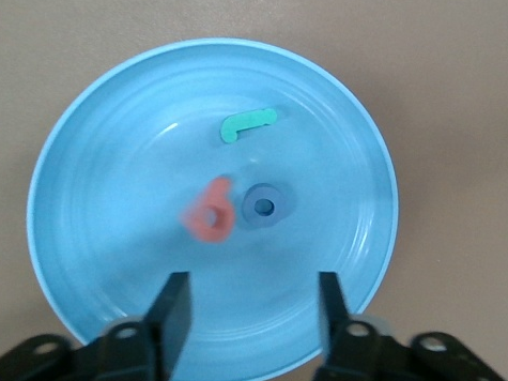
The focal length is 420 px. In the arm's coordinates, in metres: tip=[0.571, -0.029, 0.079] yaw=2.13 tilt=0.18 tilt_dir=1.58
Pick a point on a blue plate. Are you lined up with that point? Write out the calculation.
Blue plate: at (134, 150)
Spot straight below the gripper: (240, 218)
Error right in the image ≈ -0.057 m
Error up in the image ≈ 0.044 m
Image right, in the arm's axes = (cos(yaw), sin(yaw)) = (cos(2.13), sin(2.13)) = (-0.531, 0.848)
Image up, in the arm's axes = (-sin(yaw), cos(yaw)) = (-0.848, -0.531)
Move = error right × image right + error up × image up = -0.057 × (-0.531, 0.848) + 0.044 × (-0.848, -0.531) = (-0.007, -0.072) m
Target = tip + move = (0.571, -0.029) + (-0.007, -0.072) = (0.564, -0.101) m
Distance to move = √((-0.007)² + (-0.072)²) = 0.072 m
Lined up (within 0.02 m)? 0.072 ≥ 0.02, so no
